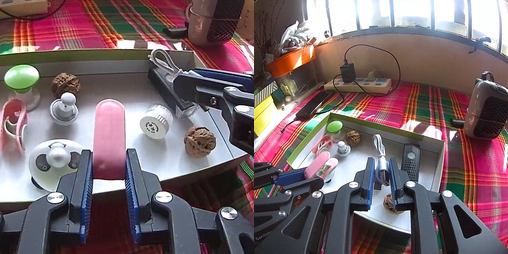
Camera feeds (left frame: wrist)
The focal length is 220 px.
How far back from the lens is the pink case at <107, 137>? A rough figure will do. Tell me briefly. The pink case at <107, 137> appears at a camera distance of 11 centimeters.
